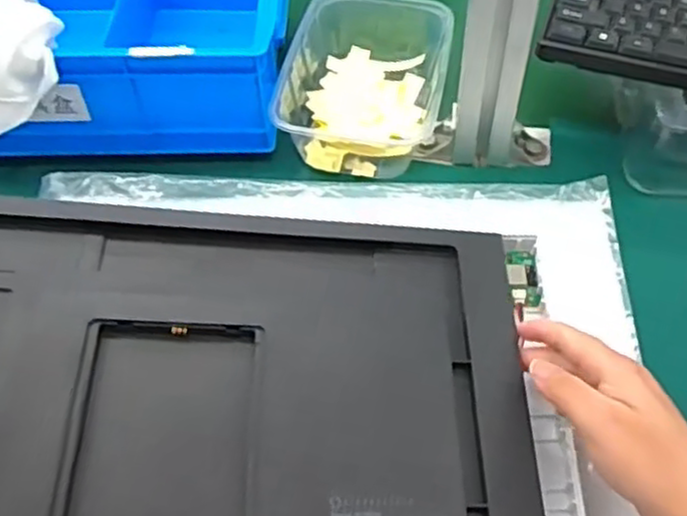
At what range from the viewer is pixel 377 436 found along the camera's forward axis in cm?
34.3

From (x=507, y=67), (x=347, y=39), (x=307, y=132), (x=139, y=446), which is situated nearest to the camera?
(x=139, y=446)

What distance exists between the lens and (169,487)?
32.5 centimetres

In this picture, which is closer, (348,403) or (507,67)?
(348,403)

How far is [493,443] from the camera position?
346 millimetres

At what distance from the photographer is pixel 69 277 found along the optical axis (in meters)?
0.376

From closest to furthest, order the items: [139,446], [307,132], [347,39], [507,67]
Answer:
[139,446]
[507,67]
[307,132]
[347,39]

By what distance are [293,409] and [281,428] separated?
0.036 feet

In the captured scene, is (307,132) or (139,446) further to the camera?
(307,132)

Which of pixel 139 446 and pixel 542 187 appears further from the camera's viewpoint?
pixel 542 187

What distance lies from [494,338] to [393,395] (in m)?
0.066

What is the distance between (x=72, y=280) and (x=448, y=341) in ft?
0.635

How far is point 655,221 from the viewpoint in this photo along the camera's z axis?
48.8 cm

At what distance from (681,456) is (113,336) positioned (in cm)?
27.1

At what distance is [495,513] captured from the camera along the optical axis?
1.075 feet

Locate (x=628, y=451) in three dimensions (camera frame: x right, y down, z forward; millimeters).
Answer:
(127, 86, 303)

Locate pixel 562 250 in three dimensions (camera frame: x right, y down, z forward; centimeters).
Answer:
(14.6, -0.4, 46.3)

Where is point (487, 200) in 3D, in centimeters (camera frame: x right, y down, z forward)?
(10.0, -3.8, 48.5)

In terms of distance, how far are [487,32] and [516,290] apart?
159 mm

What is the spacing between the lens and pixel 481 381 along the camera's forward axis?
36.5 centimetres

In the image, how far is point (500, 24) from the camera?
0.432 m

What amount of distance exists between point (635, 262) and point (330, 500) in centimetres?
28.0

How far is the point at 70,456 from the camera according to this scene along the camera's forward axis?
1.064 ft
